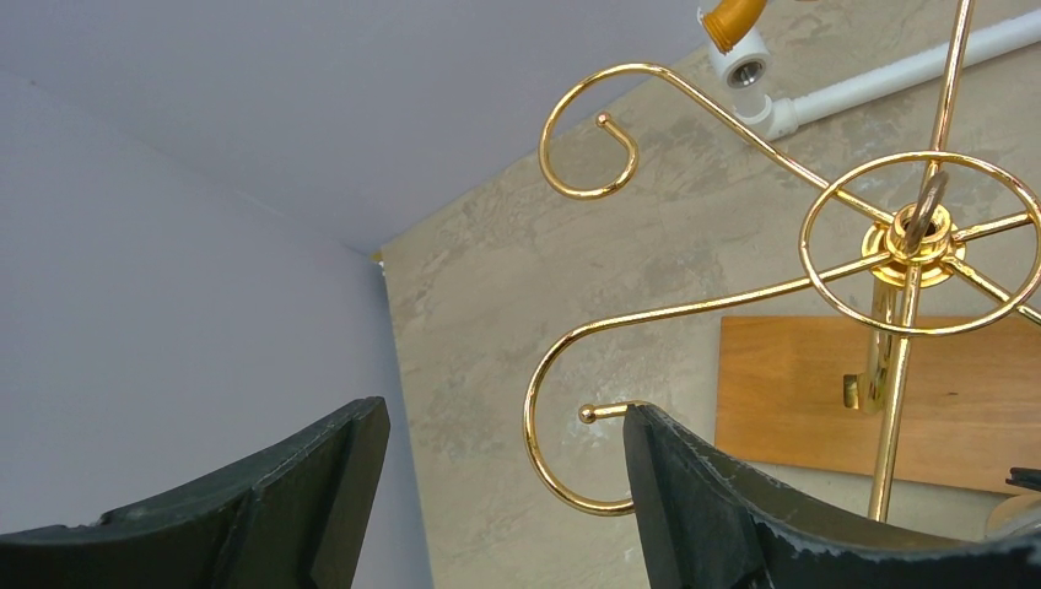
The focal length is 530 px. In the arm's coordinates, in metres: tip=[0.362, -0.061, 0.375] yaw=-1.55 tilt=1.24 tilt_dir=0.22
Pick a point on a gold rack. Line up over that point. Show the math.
Gold rack: pixel (916, 244)
Going straight down, the gripper lands at: (730, 452)
Offset right in the picture: about 0.108 m
Offset up in the picture: about 0.036 m
Picture right, in the arm's axes = (cos(yaw), sin(yaw)) = (cos(-1.55), sin(-1.55)) = (0.021, -1.000)
Picture up, in the arm's axes = (-sin(yaw), cos(yaw)) = (1.000, 0.021)
Move = offset right * picture right + offset up * picture up = 0.108 * (0.021, -1.000) + 0.036 * (1.000, 0.021) = (0.038, -0.107) m
Target = tip + move = (0.362, -0.061) + (0.038, -0.107) = (0.400, -0.168) m
Distance to move = sqrt(0.038^2 + (-0.107)^2) = 0.114 m
Lined up before moving (within 0.02 m)? 0.114 >= 0.02, so no
